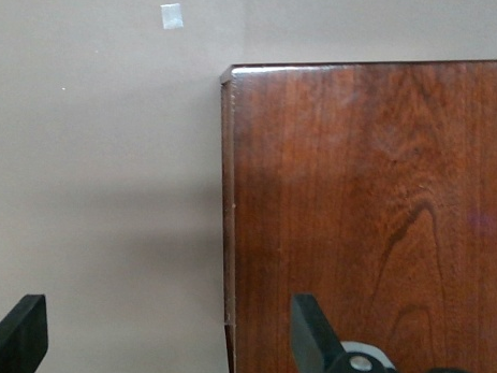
tool-frame move to the glossy mahogany-coloured wooden box at (x=379, y=196) - right 16 cm / up 1 cm / forward 17 cm
